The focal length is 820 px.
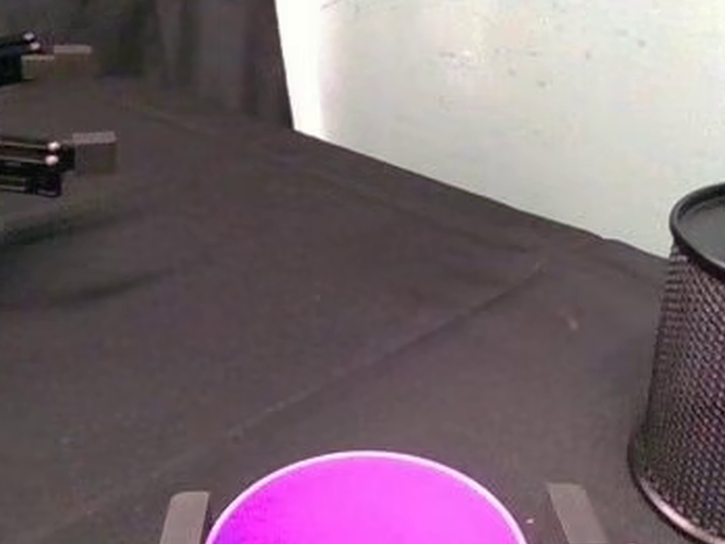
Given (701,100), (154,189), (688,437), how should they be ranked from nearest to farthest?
(688,437), (154,189), (701,100)

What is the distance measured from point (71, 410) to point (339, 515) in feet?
0.68

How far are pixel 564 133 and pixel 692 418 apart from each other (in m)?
0.61

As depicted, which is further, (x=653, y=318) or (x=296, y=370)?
(x=653, y=318)

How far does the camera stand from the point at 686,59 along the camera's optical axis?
71.4cm

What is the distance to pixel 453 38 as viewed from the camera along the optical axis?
898 mm

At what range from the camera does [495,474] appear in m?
0.30

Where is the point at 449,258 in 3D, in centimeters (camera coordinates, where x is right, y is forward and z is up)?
(4.8, 46.1, 0.8)

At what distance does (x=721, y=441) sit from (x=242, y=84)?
85.4 centimetres

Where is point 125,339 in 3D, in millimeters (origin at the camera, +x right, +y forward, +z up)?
(-114, 388, -32)

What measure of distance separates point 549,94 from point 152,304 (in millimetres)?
543

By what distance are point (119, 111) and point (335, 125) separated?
0.40 metres

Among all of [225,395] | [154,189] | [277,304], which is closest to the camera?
[225,395]

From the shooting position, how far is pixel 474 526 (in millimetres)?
161

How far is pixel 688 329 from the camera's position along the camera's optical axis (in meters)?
0.25

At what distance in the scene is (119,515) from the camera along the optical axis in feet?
0.93

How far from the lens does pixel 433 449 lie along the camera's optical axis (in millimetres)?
316

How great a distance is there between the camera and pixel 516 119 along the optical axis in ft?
2.86

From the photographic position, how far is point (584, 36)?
0.78 metres

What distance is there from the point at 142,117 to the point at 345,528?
62.1 cm

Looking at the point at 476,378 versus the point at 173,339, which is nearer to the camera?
the point at 476,378

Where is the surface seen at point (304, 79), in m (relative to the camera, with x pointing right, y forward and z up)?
(-0.079, 1.097, 0.260)

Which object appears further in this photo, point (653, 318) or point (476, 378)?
point (653, 318)
